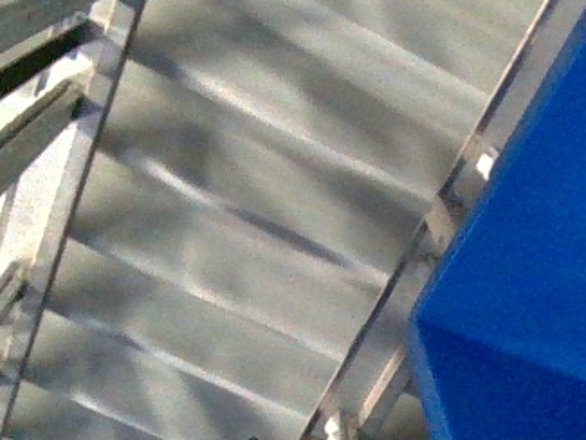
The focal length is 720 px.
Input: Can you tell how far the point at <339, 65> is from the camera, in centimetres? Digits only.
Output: 86.9
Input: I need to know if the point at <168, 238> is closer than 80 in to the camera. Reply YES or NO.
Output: YES.
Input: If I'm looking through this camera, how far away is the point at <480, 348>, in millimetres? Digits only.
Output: 433
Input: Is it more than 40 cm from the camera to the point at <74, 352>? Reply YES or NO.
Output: YES.
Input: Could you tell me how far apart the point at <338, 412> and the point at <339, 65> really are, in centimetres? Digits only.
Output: 45.7
